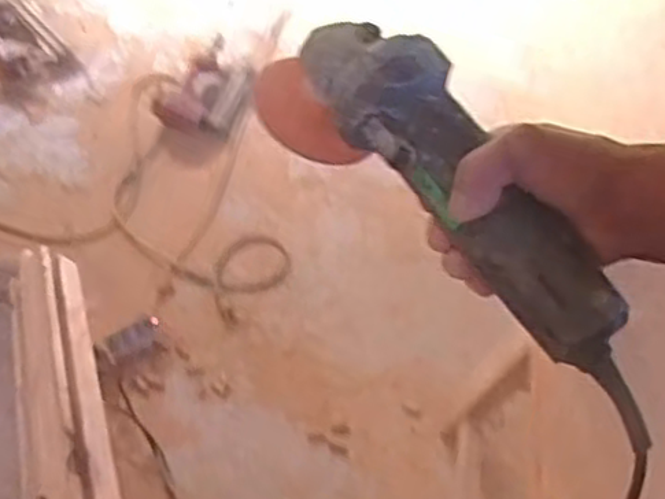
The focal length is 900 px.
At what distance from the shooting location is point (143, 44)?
210.0 cm

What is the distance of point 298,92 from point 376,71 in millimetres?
80

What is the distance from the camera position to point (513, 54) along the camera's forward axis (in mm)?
2265

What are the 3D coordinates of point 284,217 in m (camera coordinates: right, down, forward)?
(-0.096, -0.065, 1.803)

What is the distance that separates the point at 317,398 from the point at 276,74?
3.487 ft

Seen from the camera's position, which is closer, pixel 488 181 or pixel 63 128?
pixel 488 181

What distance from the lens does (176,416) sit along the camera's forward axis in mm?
1516

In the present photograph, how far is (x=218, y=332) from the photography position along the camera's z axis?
5.395 feet

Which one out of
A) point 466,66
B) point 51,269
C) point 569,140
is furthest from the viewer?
point 466,66

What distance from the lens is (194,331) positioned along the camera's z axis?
1.632 metres

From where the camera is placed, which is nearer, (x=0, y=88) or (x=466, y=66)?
(x=0, y=88)

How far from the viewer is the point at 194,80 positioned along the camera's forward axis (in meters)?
1.957

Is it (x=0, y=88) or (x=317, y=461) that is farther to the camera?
(x=0, y=88)

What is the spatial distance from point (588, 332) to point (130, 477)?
1.095 m

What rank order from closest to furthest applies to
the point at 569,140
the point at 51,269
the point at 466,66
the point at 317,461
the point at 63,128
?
the point at 569,140 < the point at 51,269 < the point at 317,461 < the point at 63,128 < the point at 466,66

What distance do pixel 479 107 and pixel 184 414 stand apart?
1170 mm

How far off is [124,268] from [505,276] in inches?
49.29

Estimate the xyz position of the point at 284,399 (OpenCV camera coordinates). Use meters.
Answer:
(-0.085, 0.264, 1.583)

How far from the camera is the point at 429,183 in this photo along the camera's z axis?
54.1cm

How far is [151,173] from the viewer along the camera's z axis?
1.878m

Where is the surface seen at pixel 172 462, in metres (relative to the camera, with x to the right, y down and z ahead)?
(-0.263, 0.349, 1.469)

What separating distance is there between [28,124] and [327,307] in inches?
30.25

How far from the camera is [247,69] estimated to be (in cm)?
205.8
